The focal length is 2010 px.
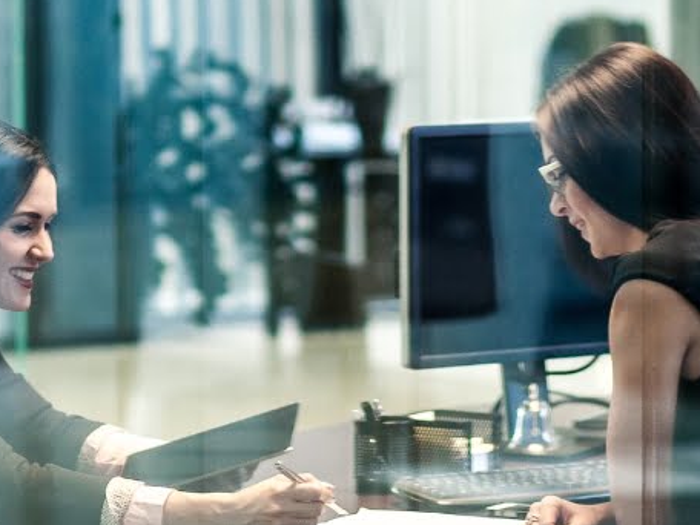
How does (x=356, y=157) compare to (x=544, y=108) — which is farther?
(x=356, y=157)

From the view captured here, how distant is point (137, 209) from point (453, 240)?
2296 millimetres

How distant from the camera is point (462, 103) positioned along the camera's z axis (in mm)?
5772

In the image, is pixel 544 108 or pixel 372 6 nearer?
pixel 544 108

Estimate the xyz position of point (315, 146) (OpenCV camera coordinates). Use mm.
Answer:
(-101, -336, 5852)

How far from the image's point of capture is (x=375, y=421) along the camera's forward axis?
301cm

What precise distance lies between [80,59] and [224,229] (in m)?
0.76

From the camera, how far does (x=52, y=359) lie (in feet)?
15.3

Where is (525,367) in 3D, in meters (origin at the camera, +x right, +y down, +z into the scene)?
(0.28, 0.17, 3.26)

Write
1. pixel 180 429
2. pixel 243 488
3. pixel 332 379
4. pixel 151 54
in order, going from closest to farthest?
pixel 243 488
pixel 180 429
pixel 332 379
pixel 151 54

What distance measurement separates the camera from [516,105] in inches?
212

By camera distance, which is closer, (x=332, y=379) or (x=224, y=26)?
(x=332, y=379)

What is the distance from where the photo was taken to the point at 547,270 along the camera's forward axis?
10.6ft

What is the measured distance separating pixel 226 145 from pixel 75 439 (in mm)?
2846

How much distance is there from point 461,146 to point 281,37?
2.78 m

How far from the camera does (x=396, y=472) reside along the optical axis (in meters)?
2.89

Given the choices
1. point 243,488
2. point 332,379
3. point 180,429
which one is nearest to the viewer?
point 243,488

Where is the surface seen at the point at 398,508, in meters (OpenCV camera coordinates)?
(0.06, 0.33, 2.69)

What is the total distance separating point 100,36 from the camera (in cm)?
518

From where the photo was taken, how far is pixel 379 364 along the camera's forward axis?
162 inches

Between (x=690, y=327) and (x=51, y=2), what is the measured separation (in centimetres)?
277

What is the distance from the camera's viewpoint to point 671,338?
260 centimetres

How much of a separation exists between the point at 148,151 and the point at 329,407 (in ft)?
5.42
